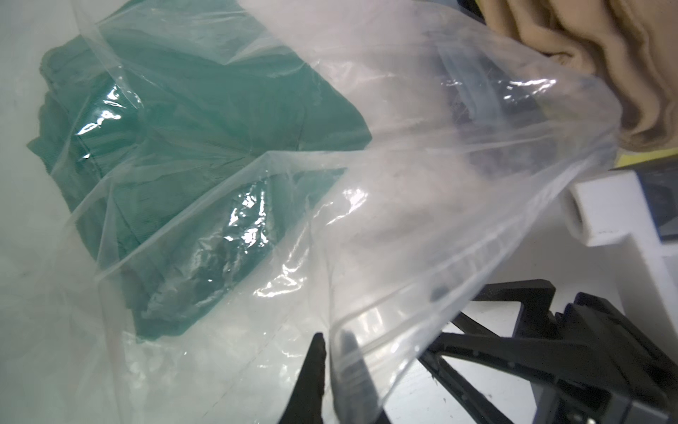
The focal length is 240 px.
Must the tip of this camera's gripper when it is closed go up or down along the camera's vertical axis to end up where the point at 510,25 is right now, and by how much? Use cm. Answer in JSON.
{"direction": "up", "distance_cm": 21.8}

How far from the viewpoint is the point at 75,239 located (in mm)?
225

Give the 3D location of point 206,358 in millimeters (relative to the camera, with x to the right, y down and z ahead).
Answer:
(-120, 130, 221)

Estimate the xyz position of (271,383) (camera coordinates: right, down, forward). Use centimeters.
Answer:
(-5.9, 15.0, 21.9)

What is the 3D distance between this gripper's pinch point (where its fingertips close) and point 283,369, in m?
0.16

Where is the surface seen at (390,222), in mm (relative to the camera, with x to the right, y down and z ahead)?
(55, 12, 239)

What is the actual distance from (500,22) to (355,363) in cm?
31.2

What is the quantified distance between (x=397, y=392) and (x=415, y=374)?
2.3 centimetres

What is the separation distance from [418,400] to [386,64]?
32.5cm

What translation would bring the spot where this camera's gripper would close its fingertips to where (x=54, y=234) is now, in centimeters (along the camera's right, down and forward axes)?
(-26.8, -2.8, 13.0)

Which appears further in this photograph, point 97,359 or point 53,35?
point 53,35

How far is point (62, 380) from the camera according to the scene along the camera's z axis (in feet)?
0.69

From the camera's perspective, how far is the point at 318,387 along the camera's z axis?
6.7 cm

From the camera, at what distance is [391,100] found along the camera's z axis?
259 millimetres

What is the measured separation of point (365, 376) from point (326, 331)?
0.547 feet

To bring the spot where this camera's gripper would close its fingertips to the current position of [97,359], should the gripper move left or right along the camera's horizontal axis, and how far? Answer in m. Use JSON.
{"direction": "left", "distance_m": 0.216}

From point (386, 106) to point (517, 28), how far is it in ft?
0.45

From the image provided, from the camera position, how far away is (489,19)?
0.24 meters

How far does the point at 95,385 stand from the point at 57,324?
0.06 meters

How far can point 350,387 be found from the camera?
0.218ft

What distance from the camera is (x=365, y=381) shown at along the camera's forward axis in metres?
0.07

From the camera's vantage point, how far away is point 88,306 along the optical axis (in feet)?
0.72

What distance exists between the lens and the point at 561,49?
21.2 centimetres
